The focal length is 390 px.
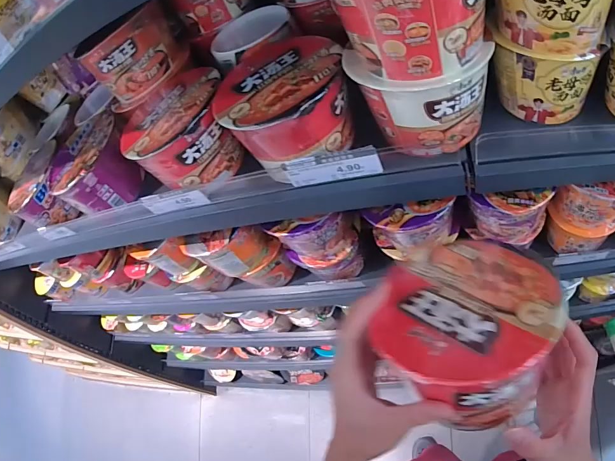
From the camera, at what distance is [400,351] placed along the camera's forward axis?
0.253 meters

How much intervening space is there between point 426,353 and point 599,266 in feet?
1.717

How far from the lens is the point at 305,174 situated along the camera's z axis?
418mm

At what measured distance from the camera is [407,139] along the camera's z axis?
1.237ft

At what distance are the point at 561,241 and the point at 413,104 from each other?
39.1cm

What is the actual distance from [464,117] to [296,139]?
16.6cm

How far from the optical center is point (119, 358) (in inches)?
51.69

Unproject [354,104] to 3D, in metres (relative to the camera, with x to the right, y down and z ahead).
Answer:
(0.047, -0.140, 0.419)

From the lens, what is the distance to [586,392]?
246 mm

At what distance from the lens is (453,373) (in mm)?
223

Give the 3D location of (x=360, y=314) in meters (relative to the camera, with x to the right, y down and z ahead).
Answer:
(0.039, 0.064, 0.293)

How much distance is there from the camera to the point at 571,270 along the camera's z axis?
55.2cm

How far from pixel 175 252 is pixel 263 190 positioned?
0.883ft

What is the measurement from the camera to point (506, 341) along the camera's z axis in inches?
8.66

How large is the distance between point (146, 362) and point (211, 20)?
1.290m

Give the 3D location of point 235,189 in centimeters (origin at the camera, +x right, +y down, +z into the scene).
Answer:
(-8.8, -4.8, 46.6)

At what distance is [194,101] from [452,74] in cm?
27.7

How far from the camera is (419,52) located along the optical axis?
27.4 centimetres
